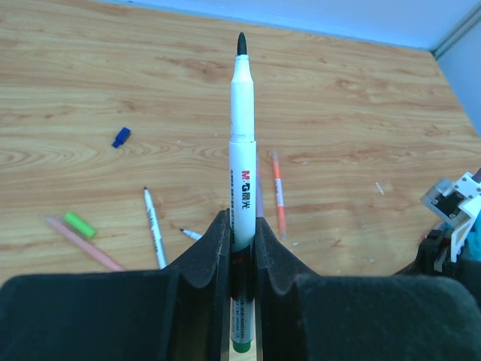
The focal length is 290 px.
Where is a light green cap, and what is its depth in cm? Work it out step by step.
Position in the image: (71, 218)
Edge pixels: (65, 214), (93, 235)
Size in pixels = √((93 - 65)² + (235 - 214)²) = 35 px
Actual size ≈ 4.4 cm
Depth = focal length · actual size / size in pixels = 290 · 4.4 / 35 = 36.5 cm
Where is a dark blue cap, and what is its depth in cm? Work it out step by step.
Position in the image: (122, 135)
Edge pixels: (114, 147), (128, 128)
Size in pixels = √((128 - 114)² + (147 - 128)²) = 24 px
Actual size ≈ 3.4 cm
Depth = focal length · actual size / size in pixels = 290 · 3.4 / 24 = 41.1 cm
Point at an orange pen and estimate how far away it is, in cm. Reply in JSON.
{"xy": [281, 217], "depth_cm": 45.9}
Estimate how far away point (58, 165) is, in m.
0.40
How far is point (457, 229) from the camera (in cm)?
28.2
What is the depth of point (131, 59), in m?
0.51
